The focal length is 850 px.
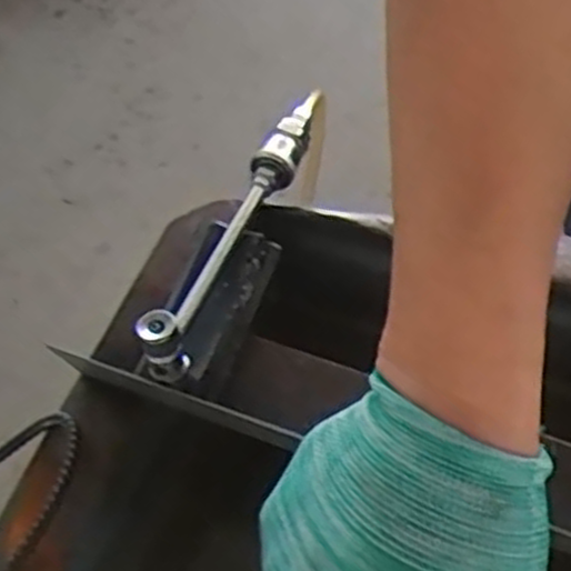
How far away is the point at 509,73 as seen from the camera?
28.5 centimetres

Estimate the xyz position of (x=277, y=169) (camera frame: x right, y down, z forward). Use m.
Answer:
(-0.004, -0.059, 0.429)

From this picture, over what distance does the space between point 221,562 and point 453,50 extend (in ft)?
1.22

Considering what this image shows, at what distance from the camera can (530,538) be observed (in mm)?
276

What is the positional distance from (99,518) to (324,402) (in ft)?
0.38

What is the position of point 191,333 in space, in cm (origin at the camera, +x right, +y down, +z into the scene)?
(-4.1, 2.1, 37.3)

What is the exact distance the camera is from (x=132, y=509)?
0.41 meters

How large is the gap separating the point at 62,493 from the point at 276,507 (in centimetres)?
10.4

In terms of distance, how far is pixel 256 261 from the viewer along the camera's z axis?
409mm

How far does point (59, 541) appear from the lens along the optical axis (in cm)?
36.3

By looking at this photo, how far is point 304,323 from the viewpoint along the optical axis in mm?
544

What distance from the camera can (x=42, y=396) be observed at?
1.36 m

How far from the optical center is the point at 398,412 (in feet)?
0.97

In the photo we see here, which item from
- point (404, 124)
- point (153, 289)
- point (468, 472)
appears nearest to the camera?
point (468, 472)

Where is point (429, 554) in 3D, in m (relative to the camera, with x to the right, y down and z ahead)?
(0.046, 0.086, 0.267)

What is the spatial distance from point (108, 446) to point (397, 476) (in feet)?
0.49

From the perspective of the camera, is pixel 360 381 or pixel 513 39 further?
pixel 360 381

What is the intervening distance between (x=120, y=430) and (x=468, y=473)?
0.17 metres

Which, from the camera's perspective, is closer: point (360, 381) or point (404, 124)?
point (404, 124)

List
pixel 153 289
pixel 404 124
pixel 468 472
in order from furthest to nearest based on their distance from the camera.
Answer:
pixel 153 289
pixel 404 124
pixel 468 472

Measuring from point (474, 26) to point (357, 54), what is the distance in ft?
3.71

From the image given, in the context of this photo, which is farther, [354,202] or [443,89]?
[354,202]

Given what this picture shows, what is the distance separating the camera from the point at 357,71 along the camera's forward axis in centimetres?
135.9
